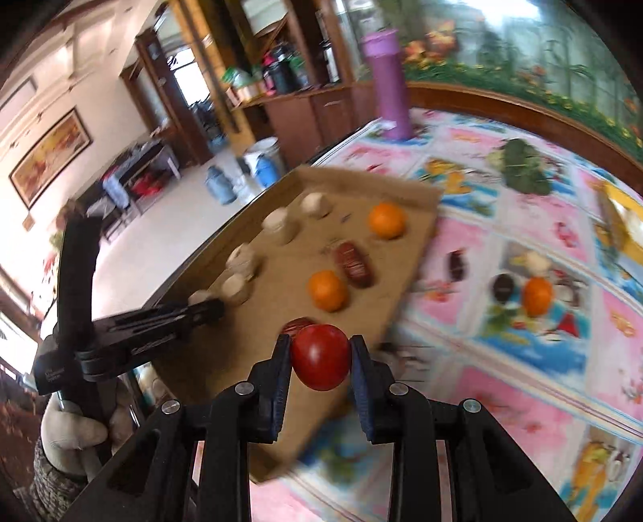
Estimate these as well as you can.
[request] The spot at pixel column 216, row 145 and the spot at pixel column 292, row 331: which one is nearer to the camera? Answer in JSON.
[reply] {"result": "spot at pixel column 292, row 331"}
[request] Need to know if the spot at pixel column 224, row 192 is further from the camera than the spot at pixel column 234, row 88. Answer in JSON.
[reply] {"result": true}
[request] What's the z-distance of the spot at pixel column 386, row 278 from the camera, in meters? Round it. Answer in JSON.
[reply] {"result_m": 0.22}
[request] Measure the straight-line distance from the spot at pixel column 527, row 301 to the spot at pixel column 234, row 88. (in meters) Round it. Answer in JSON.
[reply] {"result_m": 2.12}
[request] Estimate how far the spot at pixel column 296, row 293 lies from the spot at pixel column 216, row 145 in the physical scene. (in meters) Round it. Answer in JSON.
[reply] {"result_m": 4.57}
